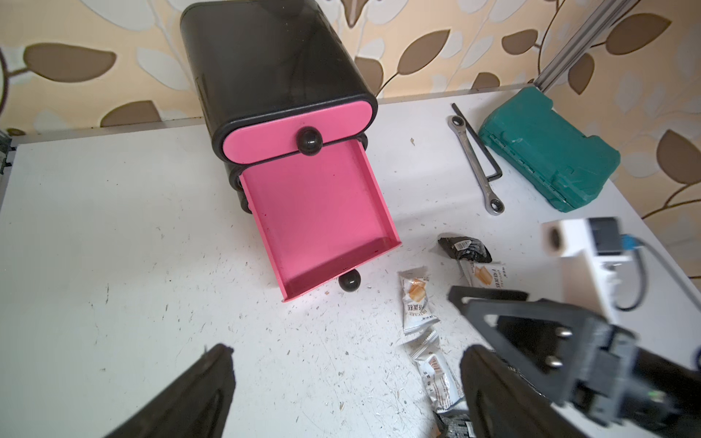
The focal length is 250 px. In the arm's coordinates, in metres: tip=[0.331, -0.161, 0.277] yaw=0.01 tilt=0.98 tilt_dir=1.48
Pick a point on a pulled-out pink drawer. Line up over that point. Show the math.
Pulled-out pink drawer: at (317, 206)
Spot straight below the gripper: (318, 358)
Gap right in the image ≈ -0.014 m
Gap up in the image ≈ 0.181 m
Image right, in the arm's axes = (cos(yaw), sin(yaw)) = (cos(0.01), sin(0.01)) = (1.000, 0.010)
Image up, in the arm's axes = (-sin(yaw), cos(yaw)) = (-0.010, 1.000)
Move = gap right × image right + gap up × image up = -0.014 × (1.000, 0.010) + 0.181 × (-0.010, 1.000) = (-0.016, 0.181) m
Target = tip + move = (0.331, -0.161) + (-0.016, 0.181) = (0.315, 0.020) m
Length of the move = √((-0.016)² + 0.181²) = 0.182 m
Lined up already (within 0.02 m)? 0.182 ≥ 0.02, so no
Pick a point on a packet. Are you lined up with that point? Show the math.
Packet: at (444, 390)
Spot straight below the gripper: (318, 358)
Gap right in the image ≈ 0.164 m
Gap up in the image ≈ -0.034 m
Image right, in the arm's axes = (cos(yaw), sin(yaw)) = (cos(0.01), sin(0.01)) = (1.000, 0.010)
Image up, in the arm's axes = (-sin(yaw), cos(yaw)) = (-0.010, 1.000)
Move = gap right × image right + gap up × image up = 0.164 × (1.000, 0.010) + (-0.034) × (-0.010, 1.000) = (0.164, -0.032) m
Target = tip + move = (0.331, -0.161) + (0.164, -0.032) = (0.495, -0.193) m
Length of the move = √(0.164² + (-0.032)²) = 0.167 m
Lined up (within 0.02 m)? 0.167 ≥ 0.02, so no
